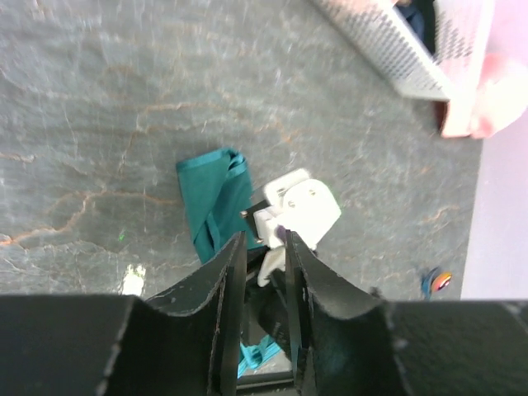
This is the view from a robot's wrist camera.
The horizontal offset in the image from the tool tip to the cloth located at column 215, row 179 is 5.2 cm to the left.
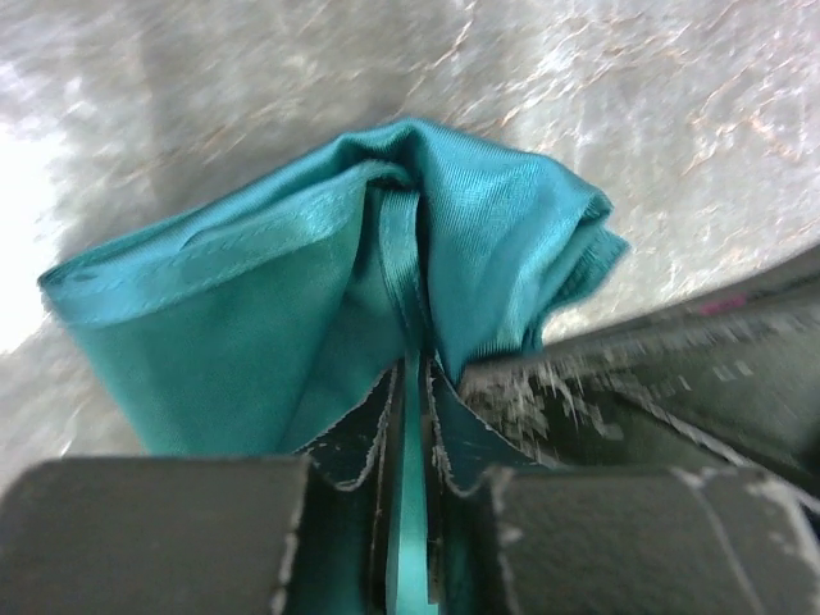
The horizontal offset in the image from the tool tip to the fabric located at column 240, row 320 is 4.0 cm to the left.
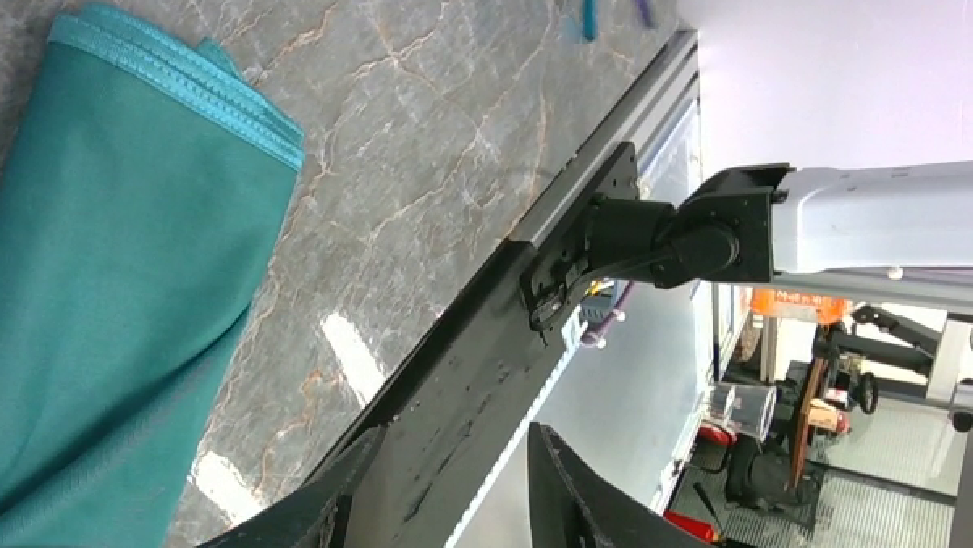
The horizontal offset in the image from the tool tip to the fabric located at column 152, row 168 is 9.8 cm to the left.
